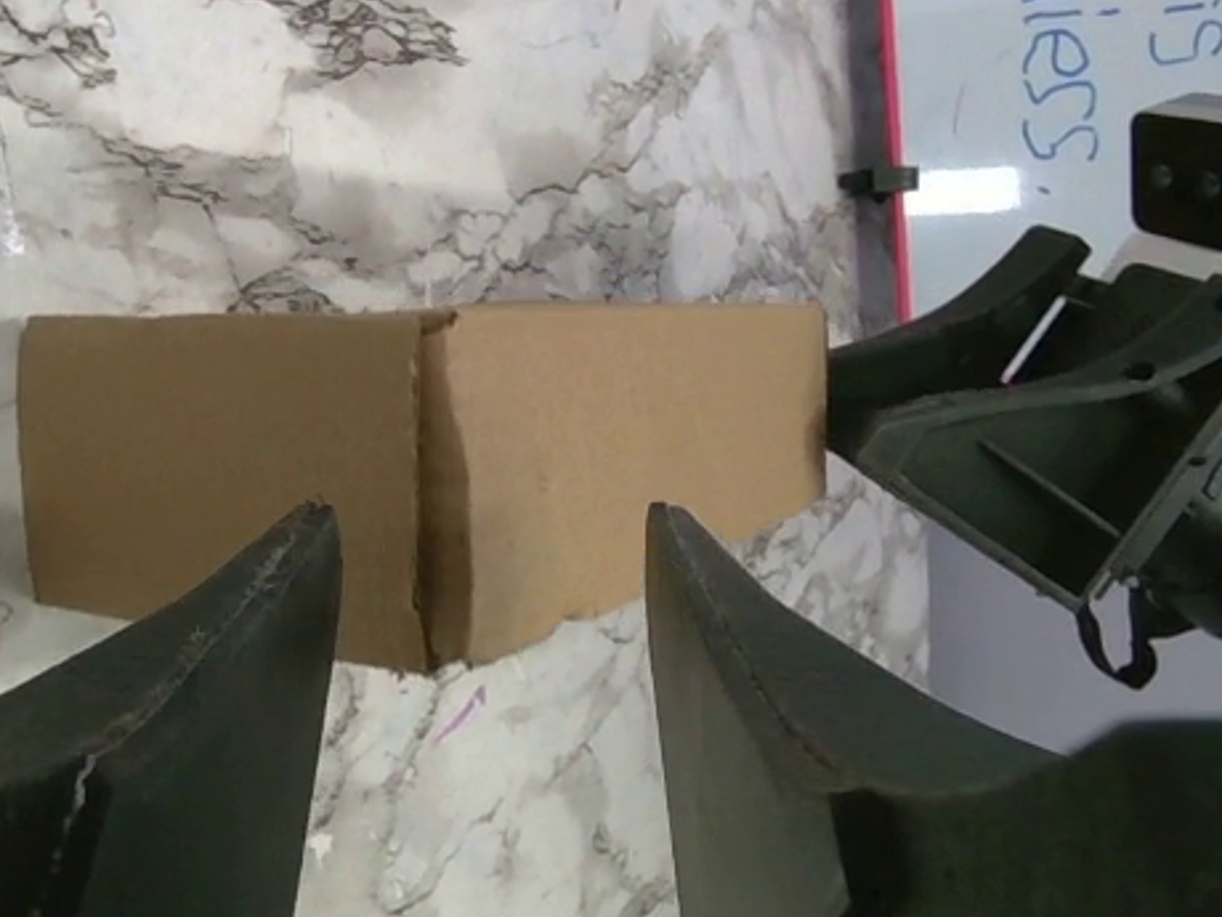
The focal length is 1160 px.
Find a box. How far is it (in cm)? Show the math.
Position in the image: (490, 429)
Opposite edges: (420, 312), (430, 668)
Size in the image = sqrt((430 - 420)^2 + (668 - 312)^2) = 356 px
Real size: about 4.9 cm
Distance = focal length * real size / size in the image = 1160 * 4.9 / 356 = 16.0 cm
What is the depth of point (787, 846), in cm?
6.7
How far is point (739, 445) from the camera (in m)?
0.256
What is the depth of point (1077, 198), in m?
0.646
